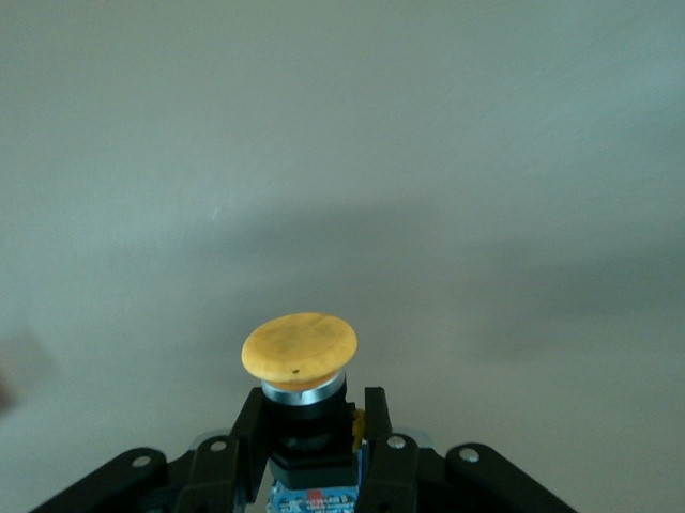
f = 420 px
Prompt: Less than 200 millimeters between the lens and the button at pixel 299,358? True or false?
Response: true

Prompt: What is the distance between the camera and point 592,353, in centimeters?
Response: Roughly 26.9 centimeters.

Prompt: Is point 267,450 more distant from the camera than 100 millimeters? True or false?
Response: true

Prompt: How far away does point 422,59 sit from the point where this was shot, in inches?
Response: About 10.0 inches from the camera.

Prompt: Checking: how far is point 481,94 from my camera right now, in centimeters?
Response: The depth is 25.2 centimeters.

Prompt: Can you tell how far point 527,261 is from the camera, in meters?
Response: 0.266 meters or so.

